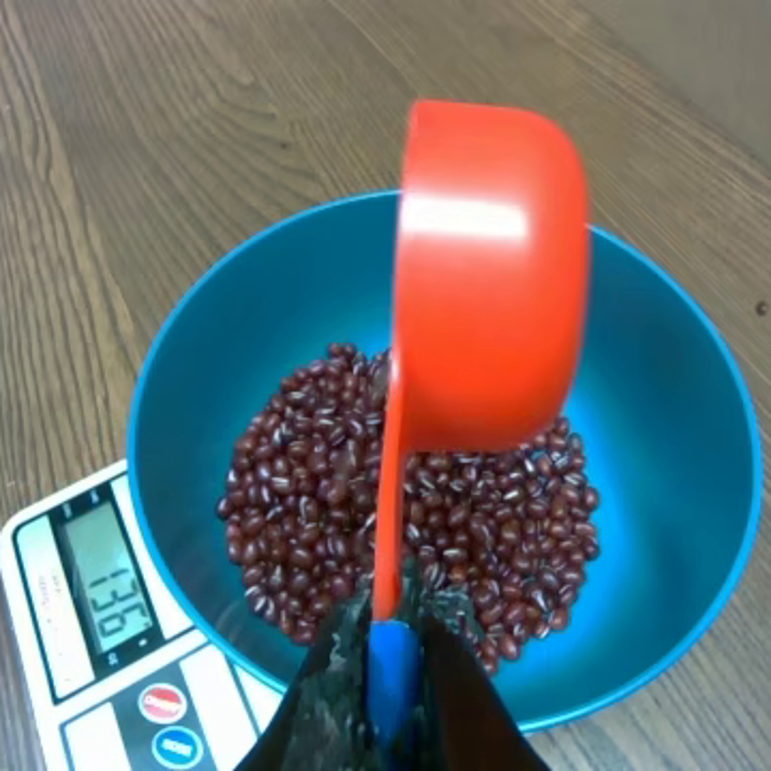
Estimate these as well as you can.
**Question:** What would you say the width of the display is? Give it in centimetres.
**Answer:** roughly 2.0 cm

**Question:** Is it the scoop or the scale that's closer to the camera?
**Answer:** the scoop

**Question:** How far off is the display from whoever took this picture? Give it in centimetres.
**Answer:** roughly 23.7 cm

